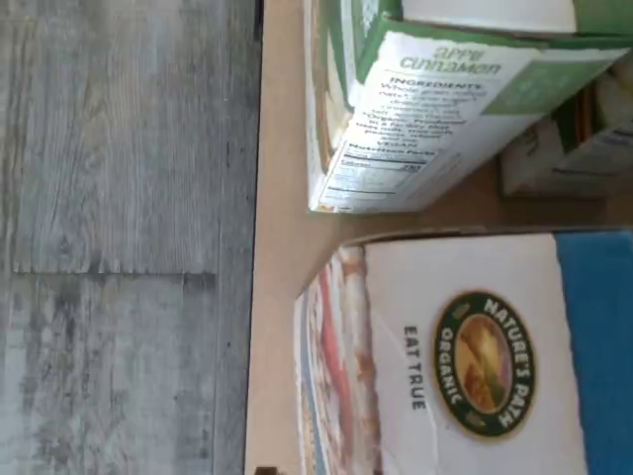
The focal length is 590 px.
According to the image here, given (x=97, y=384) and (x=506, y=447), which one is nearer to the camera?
(x=506, y=447)

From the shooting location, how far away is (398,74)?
156mm

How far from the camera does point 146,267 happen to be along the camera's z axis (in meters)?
0.401

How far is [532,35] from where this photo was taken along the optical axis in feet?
0.454

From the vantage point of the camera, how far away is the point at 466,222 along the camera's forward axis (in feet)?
1.122

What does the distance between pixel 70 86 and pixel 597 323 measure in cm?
39.7

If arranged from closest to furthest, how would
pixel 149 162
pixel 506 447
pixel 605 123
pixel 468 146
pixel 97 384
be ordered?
1. pixel 506 447
2. pixel 468 146
3. pixel 605 123
4. pixel 97 384
5. pixel 149 162

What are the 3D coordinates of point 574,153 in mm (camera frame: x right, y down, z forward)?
(110, -42, 266)

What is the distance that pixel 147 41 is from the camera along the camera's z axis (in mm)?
429

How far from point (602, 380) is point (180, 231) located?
32.5cm

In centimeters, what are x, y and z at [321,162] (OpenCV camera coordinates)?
(-0.1, -3.6, 25.4)

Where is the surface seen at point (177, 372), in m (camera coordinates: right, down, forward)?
(-0.096, 0.081, 0.391)

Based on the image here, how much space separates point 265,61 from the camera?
0.348m

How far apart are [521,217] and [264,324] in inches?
6.27

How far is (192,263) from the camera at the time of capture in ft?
1.325

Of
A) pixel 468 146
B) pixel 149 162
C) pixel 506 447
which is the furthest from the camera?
pixel 149 162

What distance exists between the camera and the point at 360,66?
16.0cm

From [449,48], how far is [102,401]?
13.05 inches

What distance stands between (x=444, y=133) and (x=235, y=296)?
0.782 ft

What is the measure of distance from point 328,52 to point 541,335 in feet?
0.438

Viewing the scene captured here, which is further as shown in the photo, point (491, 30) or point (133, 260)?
point (133, 260)

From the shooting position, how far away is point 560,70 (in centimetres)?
15.4

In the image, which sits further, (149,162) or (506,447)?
(149,162)
